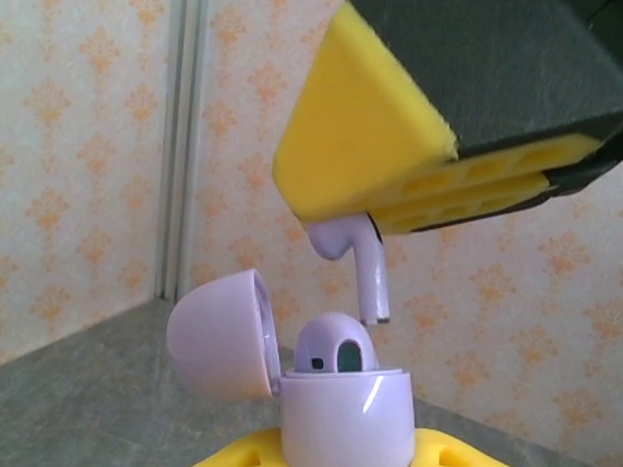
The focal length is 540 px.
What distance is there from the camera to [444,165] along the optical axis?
0.096m

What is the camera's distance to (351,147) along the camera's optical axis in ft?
0.338

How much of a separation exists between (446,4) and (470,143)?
0.084 ft

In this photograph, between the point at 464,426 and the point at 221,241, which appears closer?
the point at 464,426

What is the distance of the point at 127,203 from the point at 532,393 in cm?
60.2

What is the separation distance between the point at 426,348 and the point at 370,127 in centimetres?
65.9

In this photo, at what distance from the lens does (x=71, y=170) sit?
68.1cm

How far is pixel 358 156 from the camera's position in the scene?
4.03 inches

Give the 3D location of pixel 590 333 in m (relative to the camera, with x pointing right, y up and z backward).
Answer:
(0.333, -0.119, -0.621)

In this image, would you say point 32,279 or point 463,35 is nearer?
point 463,35

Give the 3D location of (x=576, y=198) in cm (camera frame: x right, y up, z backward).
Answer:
(30.1, 4.0, -60.2)

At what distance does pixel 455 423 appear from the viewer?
0.637 m

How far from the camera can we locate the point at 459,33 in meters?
0.095

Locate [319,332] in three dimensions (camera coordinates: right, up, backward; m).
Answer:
(0.001, -0.015, -0.082)

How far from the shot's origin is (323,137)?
107 millimetres

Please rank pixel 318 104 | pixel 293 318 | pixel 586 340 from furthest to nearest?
pixel 293 318, pixel 586 340, pixel 318 104

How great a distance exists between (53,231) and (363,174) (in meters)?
0.662

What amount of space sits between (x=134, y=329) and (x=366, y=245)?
69.0 centimetres

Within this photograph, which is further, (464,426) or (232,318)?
(464,426)

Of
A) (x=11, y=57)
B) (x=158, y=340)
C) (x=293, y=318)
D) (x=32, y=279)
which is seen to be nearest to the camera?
(x=11, y=57)

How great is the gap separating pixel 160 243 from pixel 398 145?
0.797m

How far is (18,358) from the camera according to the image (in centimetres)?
63.7

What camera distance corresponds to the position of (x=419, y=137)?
0.306 ft
